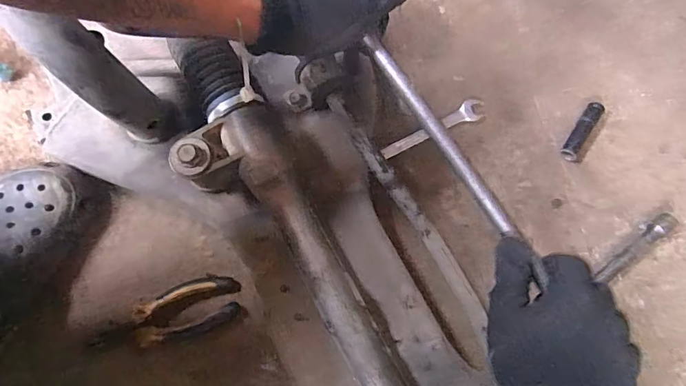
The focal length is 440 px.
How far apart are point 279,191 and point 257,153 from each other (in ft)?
0.13

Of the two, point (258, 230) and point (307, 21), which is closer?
point (307, 21)

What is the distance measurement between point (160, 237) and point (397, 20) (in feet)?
1.30

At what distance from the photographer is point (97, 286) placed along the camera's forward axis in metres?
0.49

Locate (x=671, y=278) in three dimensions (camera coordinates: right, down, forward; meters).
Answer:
(0.373, 0.097, 0.502)

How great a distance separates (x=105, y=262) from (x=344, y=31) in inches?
14.34

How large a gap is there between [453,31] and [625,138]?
248 mm

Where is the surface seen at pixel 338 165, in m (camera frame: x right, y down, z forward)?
(-0.005, -0.028, 0.462)

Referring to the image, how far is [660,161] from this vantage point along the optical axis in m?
0.53

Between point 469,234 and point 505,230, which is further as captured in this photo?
point 469,234

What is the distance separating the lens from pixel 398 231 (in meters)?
0.51

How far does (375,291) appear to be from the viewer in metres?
0.44

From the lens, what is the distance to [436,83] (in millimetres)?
555

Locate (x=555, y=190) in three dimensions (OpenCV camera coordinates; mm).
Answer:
(252, -3, 525)

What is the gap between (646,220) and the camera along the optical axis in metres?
0.51

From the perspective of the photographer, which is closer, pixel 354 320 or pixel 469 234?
pixel 354 320

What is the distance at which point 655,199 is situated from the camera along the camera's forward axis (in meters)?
0.52

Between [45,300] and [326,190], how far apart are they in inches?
12.63

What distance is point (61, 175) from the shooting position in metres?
0.47

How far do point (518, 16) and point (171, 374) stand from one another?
603mm

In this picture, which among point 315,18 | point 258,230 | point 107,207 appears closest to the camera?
point 315,18

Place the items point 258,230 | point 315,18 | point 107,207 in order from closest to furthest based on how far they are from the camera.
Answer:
point 315,18
point 258,230
point 107,207

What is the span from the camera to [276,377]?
48.0 centimetres
